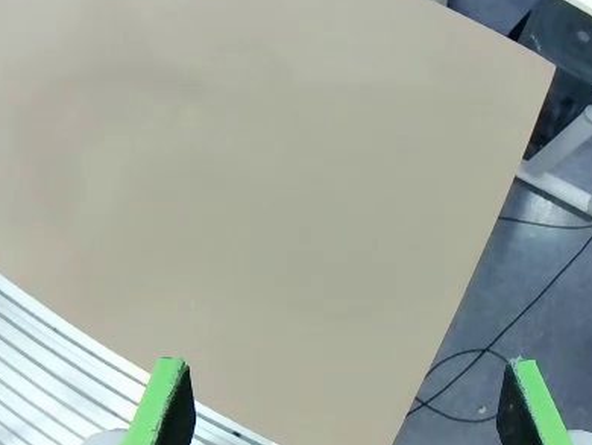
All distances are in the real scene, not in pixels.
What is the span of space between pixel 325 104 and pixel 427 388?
1.04 meters

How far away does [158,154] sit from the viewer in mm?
663

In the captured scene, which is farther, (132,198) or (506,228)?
(506,228)

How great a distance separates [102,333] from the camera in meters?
0.62

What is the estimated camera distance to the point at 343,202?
25.42 inches

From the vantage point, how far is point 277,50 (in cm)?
69.2

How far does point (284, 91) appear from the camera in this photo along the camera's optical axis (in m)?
0.68

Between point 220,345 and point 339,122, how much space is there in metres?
0.30

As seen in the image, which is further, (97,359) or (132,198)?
(97,359)

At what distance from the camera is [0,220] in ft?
2.13

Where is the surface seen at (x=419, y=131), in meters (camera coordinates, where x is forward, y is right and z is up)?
(0.664, 0.152, 0.113)

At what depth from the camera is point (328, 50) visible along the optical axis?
27.17 inches

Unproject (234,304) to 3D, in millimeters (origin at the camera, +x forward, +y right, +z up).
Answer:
(622, -71, -93)

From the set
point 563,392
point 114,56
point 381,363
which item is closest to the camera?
point 381,363

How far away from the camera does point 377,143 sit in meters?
0.66

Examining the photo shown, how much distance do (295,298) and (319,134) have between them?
0.655 feet

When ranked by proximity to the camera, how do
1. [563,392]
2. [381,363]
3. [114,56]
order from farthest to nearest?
[563,392] → [114,56] → [381,363]

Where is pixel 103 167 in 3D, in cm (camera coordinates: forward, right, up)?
(66.2, -24.1, 6.7)

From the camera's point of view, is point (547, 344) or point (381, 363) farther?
point (547, 344)

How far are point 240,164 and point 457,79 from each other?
0.985 ft

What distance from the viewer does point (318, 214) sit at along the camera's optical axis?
25.30 inches

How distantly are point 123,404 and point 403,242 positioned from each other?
0.45m

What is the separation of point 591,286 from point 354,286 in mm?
1201
